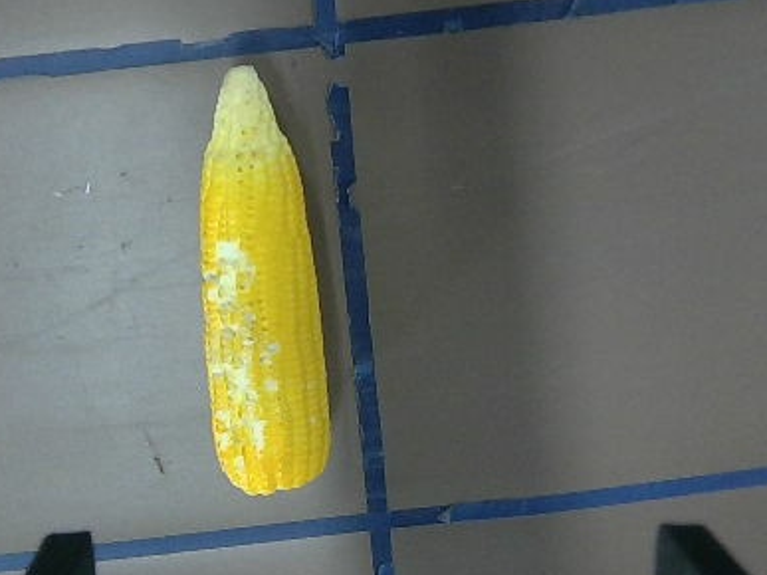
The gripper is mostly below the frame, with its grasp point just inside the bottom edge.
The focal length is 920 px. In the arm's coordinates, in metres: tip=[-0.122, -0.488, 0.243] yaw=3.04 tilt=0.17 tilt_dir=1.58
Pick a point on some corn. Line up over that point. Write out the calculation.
Corn: at (262, 318)
Where the gripper would land: (313, 192)
Offset right in the image ≈ -0.024 m
Offset up in the image ≈ -0.043 m
Image right, in the arm's axes = (cos(yaw), sin(yaw)) = (cos(3.04), sin(3.04)) = (-0.995, 0.101)
Image up, in the arm's axes = (-sin(yaw), cos(yaw)) = (-0.101, -0.995)
Move = offset right · image right + offset up · image up = -0.024 · (-0.995, 0.101) + (-0.043) · (-0.101, -0.995) = (0.028, 0.040) m
Goal = tip + move = (-0.122, -0.488) + (0.028, 0.040) = (-0.094, -0.448) m
Distance to move = √(0.028² + 0.040²) = 0.049 m
Lined up to begin with (within 0.02 m)? 0.049 ≥ 0.02, so no
